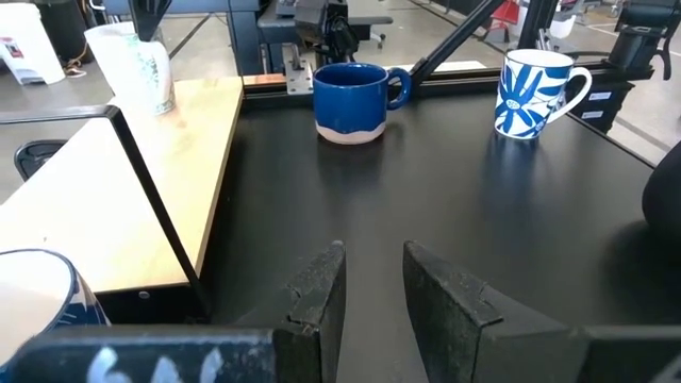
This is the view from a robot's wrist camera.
If this image were rotated 180 degrees, on which side of the blue-rimmed mug at (x=537, y=70) would the blue mug at (x=353, y=104) be, right or left? -> right
If a tool sits on the left side of the blue-rimmed mug at (x=537, y=70) in the camera's view and pushes it sideways, will the blue-rimmed mug at (x=537, y=70) move away from the gripper? -> yes
